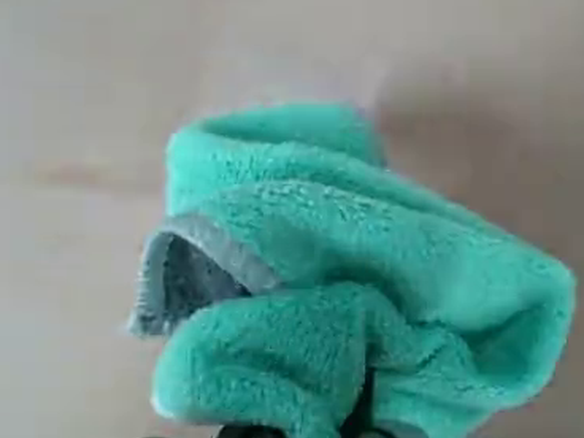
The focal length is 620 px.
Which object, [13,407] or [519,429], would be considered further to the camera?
[13,407]

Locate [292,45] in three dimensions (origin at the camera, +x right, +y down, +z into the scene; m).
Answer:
(0.001, -0.079, 0.279)

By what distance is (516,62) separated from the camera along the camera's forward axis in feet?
0.79

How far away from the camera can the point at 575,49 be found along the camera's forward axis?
0.23 metres

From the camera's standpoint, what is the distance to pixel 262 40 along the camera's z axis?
0.28 metres

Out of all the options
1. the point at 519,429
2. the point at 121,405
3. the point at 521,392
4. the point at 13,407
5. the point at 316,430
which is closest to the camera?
the point at 316,430

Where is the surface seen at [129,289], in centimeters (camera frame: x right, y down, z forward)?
(-8.6, 3.7, 34.5)

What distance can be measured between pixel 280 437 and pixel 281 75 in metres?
0.20

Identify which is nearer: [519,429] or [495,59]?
[495,59]

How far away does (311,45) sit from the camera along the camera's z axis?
27.6cm

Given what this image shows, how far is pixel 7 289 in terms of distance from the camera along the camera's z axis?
38.2cm

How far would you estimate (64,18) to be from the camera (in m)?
0.33

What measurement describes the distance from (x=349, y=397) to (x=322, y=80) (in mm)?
183

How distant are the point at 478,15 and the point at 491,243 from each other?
0.14 metres

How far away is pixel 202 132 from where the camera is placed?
0.15 metres

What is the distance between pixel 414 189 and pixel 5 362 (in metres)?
0.33

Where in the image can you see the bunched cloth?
(351, 280)

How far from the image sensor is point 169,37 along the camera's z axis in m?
0.31
